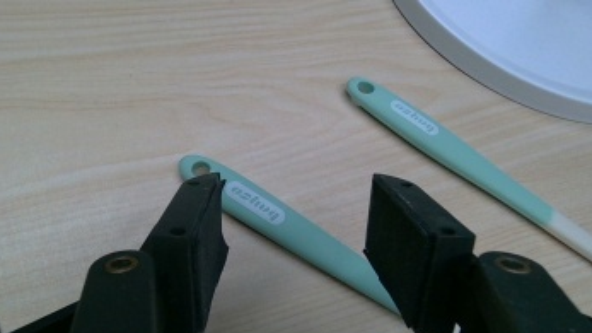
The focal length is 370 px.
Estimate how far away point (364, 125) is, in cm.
17.0
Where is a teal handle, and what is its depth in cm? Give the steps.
Pixel: (251, 205)
Endpoints: (283, 245), (303, 215)
Span in the image = sqrt((303 - 283)^2 + (245 - 215)^2) = 36 px
Physical span: about 1.3 cm
Distance from the camera = focal length * physical span / span in the image = 370 * 1.3 / 36 = 13.4 cm
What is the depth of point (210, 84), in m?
0.167
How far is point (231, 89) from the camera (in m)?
0.168
